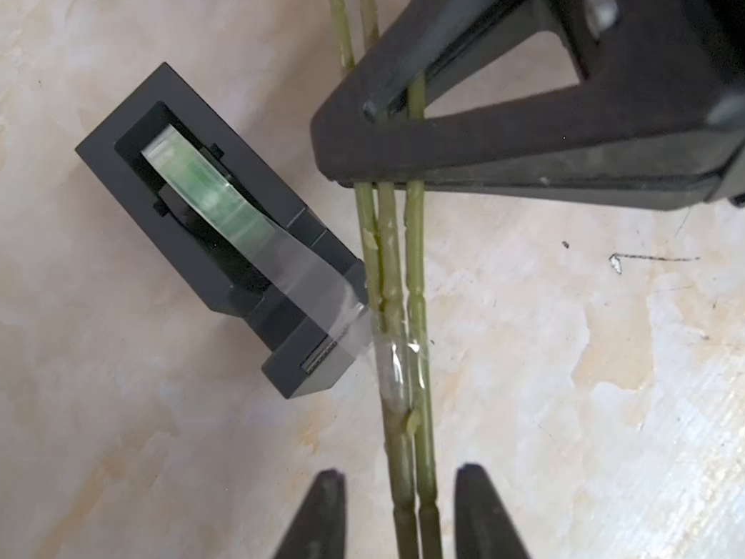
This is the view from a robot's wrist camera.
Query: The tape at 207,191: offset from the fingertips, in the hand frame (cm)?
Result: Left by 5.9 centimetres, up by 2.9 centimetres, forward by 7.9 centimetres
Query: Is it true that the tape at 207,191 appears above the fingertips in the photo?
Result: Yes
